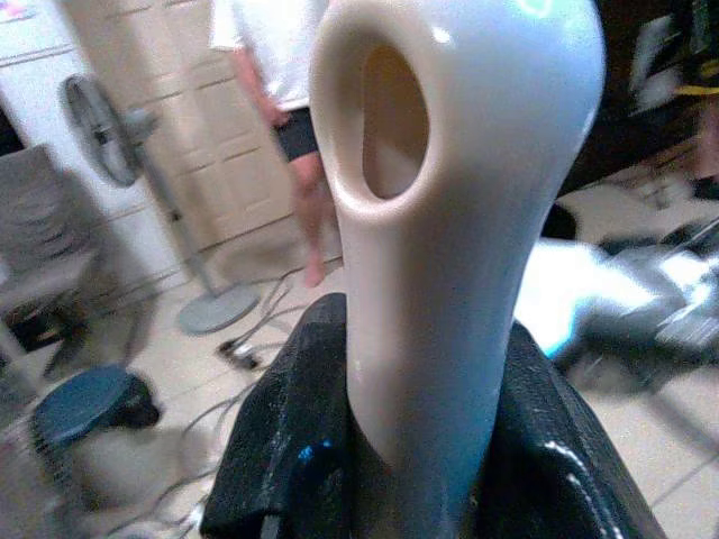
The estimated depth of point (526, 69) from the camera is 2.0 in.
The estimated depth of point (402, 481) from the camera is 2.4 in.
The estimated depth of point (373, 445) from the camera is 2.4 in.
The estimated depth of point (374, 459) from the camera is 2.4 in.
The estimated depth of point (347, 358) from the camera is 2.4 in.
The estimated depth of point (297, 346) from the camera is 2.7 in.
